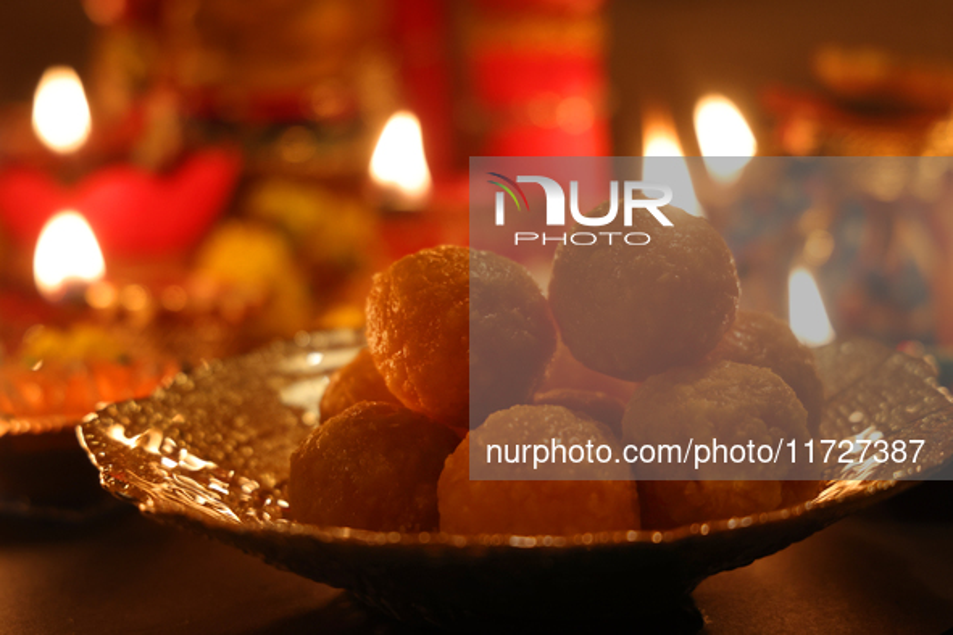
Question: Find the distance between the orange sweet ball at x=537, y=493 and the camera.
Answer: 28.6 cm

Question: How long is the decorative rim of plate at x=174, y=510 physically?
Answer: 18.5 cm

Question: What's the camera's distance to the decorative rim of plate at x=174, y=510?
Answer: 28.6 cm

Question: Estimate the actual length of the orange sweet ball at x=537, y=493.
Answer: 4.4 cm

